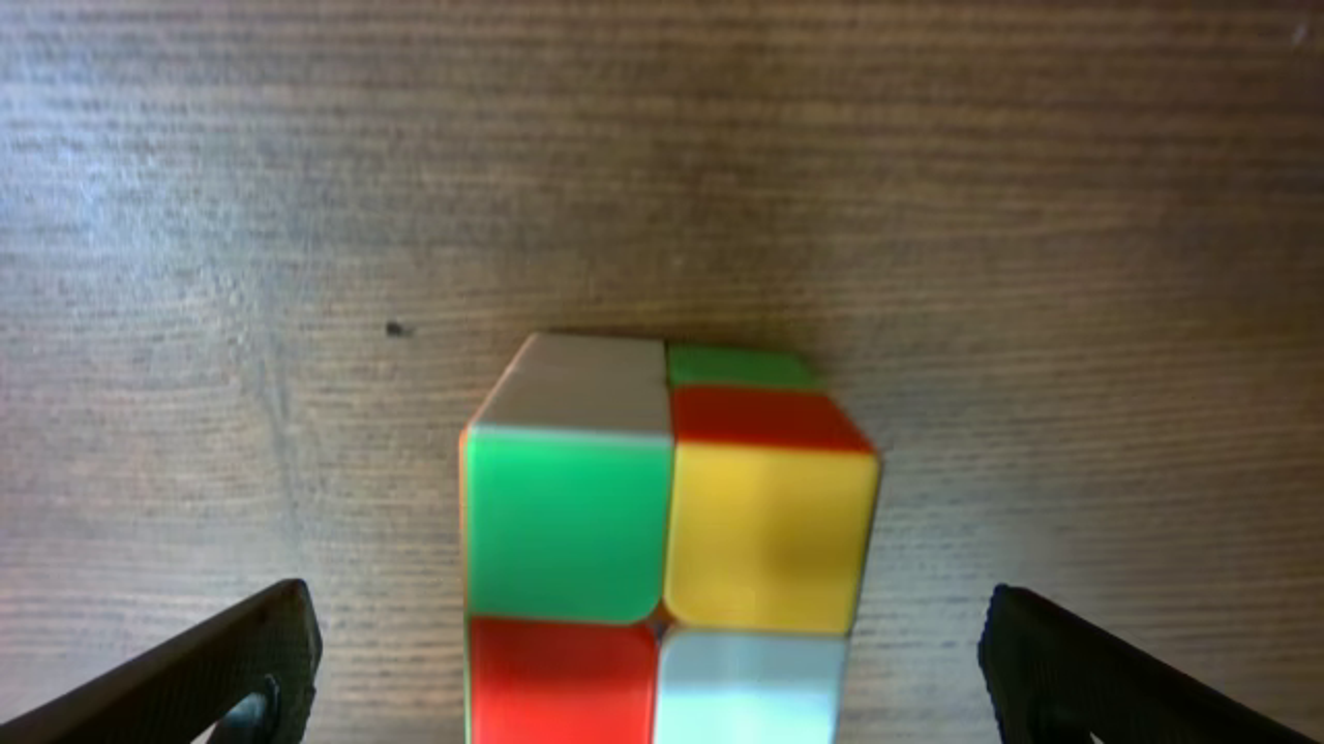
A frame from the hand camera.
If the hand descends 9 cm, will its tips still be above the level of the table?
no
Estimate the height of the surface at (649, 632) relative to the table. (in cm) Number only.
5.3
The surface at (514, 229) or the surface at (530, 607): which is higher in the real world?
surface at (530, 607)
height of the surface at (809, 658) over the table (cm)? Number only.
5.3
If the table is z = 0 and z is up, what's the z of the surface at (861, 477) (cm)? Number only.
5.3
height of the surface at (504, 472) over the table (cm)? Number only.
5.3
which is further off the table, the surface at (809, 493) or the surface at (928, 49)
surface at (809, 493)
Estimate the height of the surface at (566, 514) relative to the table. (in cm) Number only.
5.3
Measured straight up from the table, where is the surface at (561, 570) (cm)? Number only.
5.3
